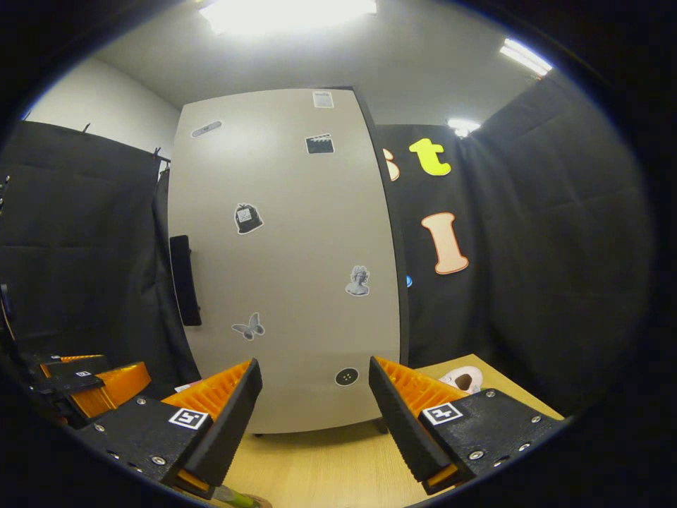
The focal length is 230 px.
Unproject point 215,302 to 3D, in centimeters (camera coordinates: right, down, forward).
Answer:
(-16.9, 7.6, 27.2)

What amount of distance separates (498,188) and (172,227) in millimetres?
1108

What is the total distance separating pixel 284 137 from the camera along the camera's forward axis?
30.3 cm

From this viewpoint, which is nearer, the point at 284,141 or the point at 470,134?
the point at 284,141

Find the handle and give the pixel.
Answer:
(185,280)

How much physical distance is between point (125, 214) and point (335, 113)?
979 mm

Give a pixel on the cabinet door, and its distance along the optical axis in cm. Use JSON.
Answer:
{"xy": [289, 268], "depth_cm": 30.2}

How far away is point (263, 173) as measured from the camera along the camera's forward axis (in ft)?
0.967

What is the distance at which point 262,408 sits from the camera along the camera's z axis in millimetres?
273

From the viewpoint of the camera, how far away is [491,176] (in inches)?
31.18

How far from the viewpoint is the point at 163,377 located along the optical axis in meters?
0.593

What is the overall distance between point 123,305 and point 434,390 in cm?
108.7

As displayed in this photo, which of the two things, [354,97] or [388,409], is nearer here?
[388,409]

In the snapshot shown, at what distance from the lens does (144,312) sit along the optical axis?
666 millimetres

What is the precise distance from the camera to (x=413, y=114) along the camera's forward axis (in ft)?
3.702

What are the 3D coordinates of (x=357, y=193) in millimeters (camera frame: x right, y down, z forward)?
(30, -103, 330)

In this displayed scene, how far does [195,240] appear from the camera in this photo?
0.267 meters

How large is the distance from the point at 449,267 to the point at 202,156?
0.914 m

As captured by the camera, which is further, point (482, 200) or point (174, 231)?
point (482, 200)
